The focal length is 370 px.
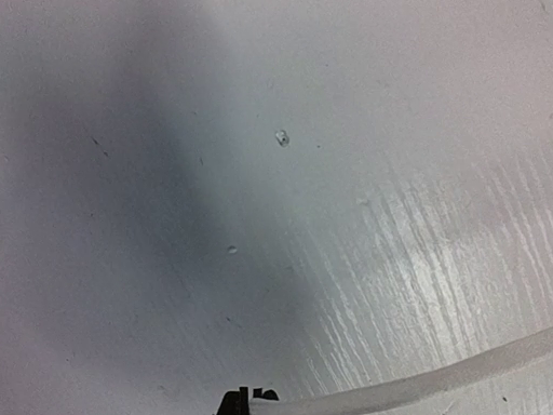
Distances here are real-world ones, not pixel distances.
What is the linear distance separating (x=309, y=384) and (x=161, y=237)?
72 mm

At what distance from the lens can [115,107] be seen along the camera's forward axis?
112 millimetres

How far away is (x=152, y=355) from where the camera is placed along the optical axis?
122 millimetres

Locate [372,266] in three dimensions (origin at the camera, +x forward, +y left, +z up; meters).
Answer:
(0.112, -0.030, -0.018)

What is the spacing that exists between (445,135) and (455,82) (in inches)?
0.69

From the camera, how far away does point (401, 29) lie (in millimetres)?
102

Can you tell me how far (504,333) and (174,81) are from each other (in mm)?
144

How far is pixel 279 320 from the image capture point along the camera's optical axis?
0.382 ft

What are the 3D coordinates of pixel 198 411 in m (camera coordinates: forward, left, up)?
(0.124, 0.029, -0.078)

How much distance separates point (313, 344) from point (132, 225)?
0.07m

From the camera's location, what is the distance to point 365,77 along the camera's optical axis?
0.10m

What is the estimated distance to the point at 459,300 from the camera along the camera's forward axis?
0.11 m

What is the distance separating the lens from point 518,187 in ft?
0.34

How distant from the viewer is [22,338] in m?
0.13

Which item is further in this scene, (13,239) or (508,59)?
(13,239)

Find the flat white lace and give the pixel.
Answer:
(436, 379)
